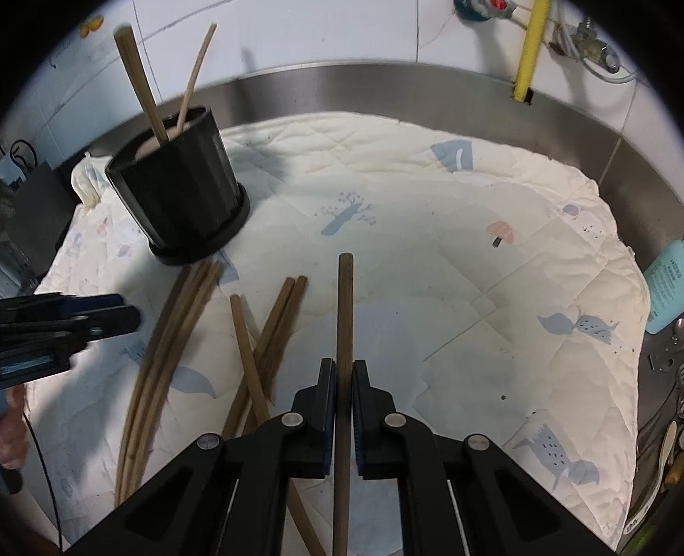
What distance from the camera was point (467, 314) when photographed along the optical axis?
170 millimetres

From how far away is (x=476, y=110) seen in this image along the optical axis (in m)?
0.23

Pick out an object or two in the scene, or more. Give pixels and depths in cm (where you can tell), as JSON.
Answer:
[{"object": "turquoise bottle", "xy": [667, 290]}, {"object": "white tiled wall", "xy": [295, 25]}, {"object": "quilted cloth", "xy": [472, 236], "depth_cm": 20.8}, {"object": "single brown chopstick", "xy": [344, 324]}]

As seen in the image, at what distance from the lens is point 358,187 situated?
0.25m

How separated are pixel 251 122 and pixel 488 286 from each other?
30.4 centimetres

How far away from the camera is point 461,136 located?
24.3 centimetres

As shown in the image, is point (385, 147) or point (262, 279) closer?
point (262, 279)

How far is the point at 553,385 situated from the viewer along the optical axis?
130mm

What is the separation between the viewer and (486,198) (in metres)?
0.23

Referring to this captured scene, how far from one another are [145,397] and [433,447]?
0.19 meters

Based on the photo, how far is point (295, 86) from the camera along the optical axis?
237 mm

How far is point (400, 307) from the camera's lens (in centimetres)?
17.7

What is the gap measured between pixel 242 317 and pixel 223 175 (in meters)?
0.12

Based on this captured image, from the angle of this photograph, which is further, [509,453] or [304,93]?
[304,93]

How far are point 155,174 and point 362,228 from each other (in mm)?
168

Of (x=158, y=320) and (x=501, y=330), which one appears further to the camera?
(x=158, y=320)

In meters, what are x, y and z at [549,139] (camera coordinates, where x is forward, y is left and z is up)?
(0.230, -0.258, 0.179)

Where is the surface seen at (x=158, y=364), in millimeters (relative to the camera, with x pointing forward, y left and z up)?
(158, 136, -62)
